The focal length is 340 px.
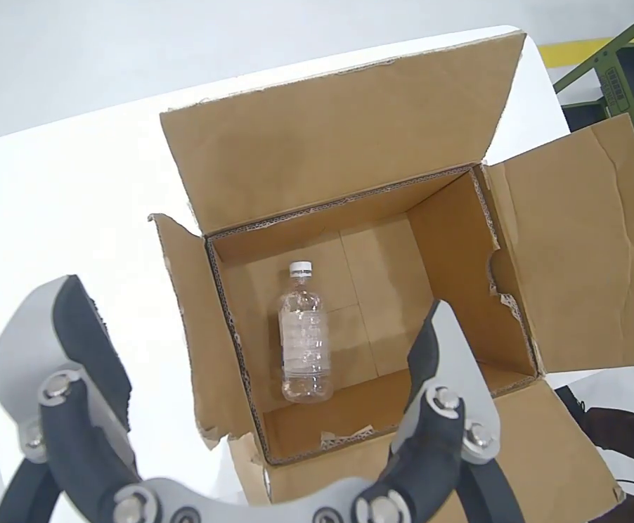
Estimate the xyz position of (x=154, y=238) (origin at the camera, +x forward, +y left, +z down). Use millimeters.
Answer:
(464, 234, -35)

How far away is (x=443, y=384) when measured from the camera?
93 millimetres

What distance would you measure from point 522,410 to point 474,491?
0.326 meters

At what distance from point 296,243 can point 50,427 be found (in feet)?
1.409

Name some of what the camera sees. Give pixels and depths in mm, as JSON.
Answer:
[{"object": "bottle", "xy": [304, 341], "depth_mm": 428}, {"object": "box", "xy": [456, 252], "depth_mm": 459}]

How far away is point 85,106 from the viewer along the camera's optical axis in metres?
1.062

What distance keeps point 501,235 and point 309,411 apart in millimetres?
302

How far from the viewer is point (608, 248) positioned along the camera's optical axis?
1.088 feet

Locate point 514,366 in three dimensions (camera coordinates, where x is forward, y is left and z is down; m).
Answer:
(0.401, -0.222, 0.119)

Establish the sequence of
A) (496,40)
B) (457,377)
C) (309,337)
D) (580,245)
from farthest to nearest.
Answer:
(309,337)
(580,245)
(496,40)
(457,377)

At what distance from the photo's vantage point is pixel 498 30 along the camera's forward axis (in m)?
0.629

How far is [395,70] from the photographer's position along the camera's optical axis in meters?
0.280

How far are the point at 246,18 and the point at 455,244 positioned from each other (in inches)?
49.08

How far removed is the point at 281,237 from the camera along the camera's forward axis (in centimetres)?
41.6

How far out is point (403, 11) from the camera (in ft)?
4.530

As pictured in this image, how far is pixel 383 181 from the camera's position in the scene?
1.195ft

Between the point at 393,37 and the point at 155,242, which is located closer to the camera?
the point at 155,242

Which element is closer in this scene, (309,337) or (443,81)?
(443,81)
